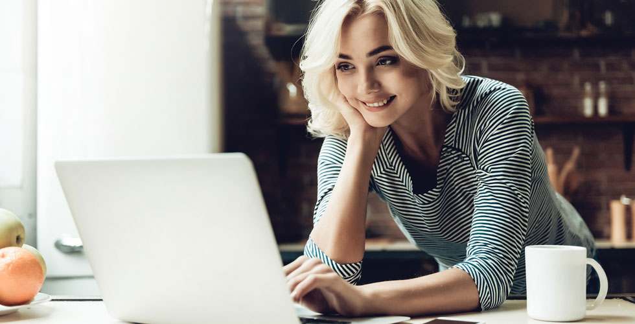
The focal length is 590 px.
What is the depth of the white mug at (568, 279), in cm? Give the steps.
Endpoints: (525, 283), (607, 283)
Actual size ≈ 10.8 cm
Apparent size = 607 - 525 = 82 px
Distance from the camera = focal length · actual size / apparent size = 590 · 10.8 / 82 = 77.7 cm
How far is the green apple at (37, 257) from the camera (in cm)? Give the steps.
Endpoints: (23, 244), (46, 276)
Actual size ≈ 6.1 cm
Apparent size = √((46 - 23)² + (276 - 244)²) = 39 px
Distance from the camera = focal length · actual size / apparent size = 590 · 6.1 / 39 = 92.3 cm
